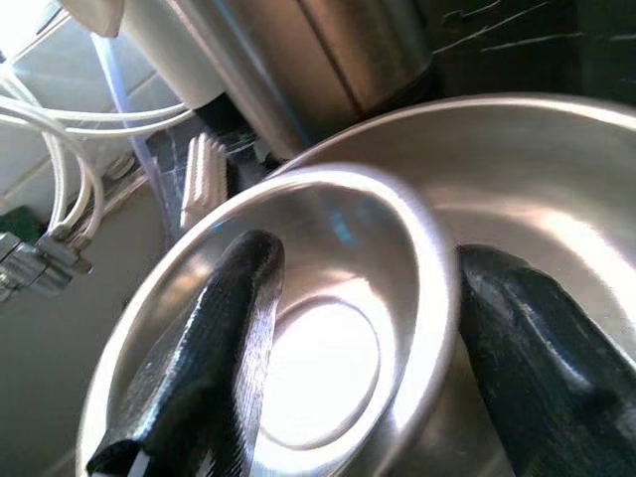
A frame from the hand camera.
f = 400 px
- Who is nearer to the camera, point column 565, row 25 or the larger steel bowl seen at column 556, row 209? Write can't see it for anything that's not in the picture.
- The larger steel bowl seen at column 556, row 209
- Locate the small steel bowl with one point. Write can't see it for anything that's not in the picture.
- column 328, row 359
